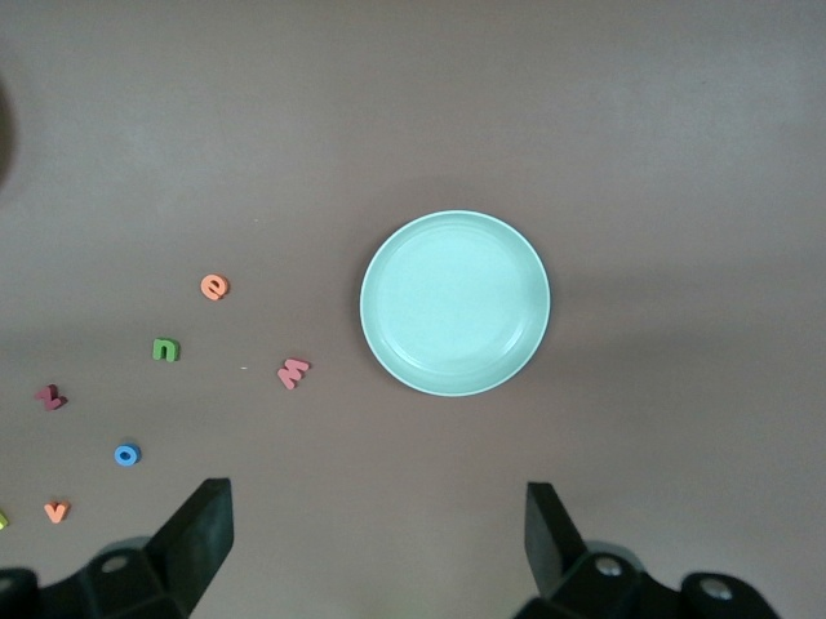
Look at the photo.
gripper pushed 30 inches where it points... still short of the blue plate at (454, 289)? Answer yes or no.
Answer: no
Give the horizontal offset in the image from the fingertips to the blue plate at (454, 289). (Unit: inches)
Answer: right 2.2
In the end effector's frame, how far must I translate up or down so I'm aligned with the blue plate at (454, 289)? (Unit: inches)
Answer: up 1.6
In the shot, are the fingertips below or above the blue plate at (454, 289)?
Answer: below
